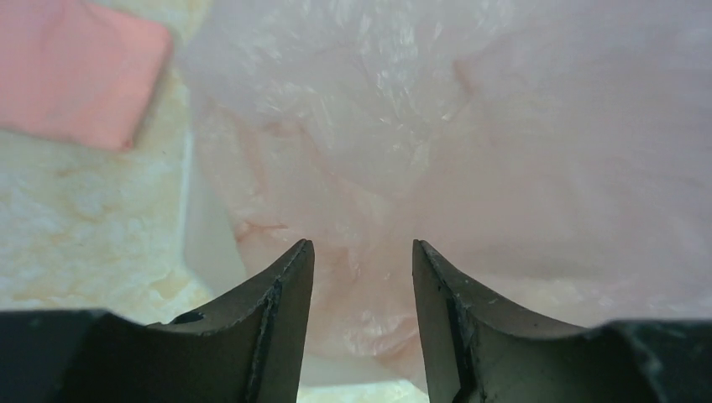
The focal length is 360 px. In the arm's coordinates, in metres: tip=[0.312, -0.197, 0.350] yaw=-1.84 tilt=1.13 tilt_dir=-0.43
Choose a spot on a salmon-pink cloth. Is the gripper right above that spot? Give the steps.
Salmon-pink cloth: pixel (85, 54)
Where the gripper would land: (274, 275)
Gap right in the image ≈ -0.226 m
Gap up in the image ≈ 0.236 m
Image right, in the arm's axes = (cos(yaw), sin(yaw)) = (cos(-1.84), sin(-1.84)) = (-0.266, -0.964)
Image up, in the arm's axes = (-sin(yaw), cos(yaw)) = (0.964, -0.266)
Move = gap right × image right + gap up × image up = -0.226 × (-0.266, -0.964) + 0.236 × (0.964, -0.266) = (0.288, 0.155) m
Goal = tip + move = (0.312, -0.197) + (0.288, 0.155) = (0.600, -0.042) m
Distance to move = √(0.288² + 0.155²) = 0.327 m
Lined up (within 0.02 m)? 0.327 ≥ 0.02, so no
